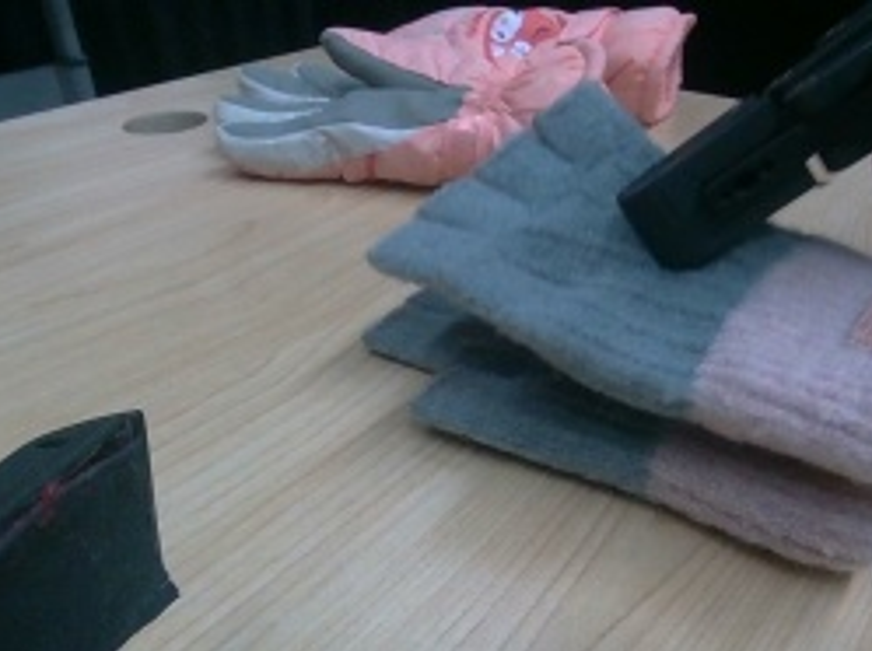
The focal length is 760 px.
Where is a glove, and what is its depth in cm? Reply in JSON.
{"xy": [436, 89], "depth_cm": 34.6}
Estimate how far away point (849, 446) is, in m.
0.154
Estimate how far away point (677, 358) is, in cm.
17.0
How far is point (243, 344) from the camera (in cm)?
24.9
